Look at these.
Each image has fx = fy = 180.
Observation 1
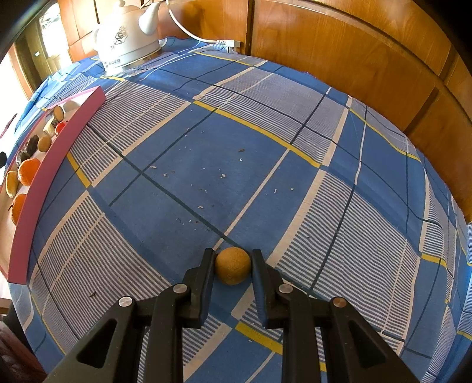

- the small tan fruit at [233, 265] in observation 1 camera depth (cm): 10
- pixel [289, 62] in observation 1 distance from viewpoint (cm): 27
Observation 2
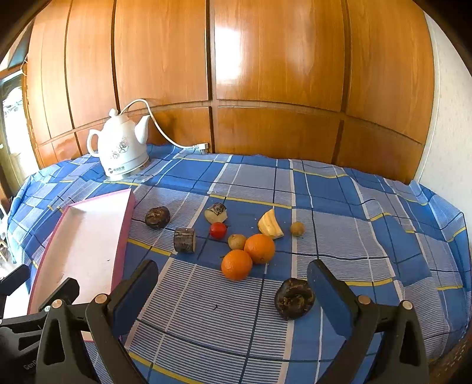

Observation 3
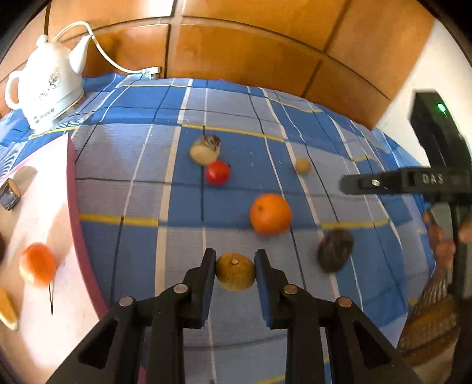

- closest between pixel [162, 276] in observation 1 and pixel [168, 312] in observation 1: pixel [168, 312] in observation 1
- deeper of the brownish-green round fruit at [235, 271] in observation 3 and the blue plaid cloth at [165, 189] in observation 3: blue plaid cloth
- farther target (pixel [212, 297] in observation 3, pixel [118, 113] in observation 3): pixel [118, 113] in observation 3
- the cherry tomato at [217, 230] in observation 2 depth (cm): 27
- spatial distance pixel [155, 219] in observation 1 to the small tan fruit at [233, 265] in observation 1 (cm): 7
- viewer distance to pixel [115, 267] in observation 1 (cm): 11
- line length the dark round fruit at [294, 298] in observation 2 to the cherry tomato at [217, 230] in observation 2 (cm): 15
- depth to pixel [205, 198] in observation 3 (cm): 18
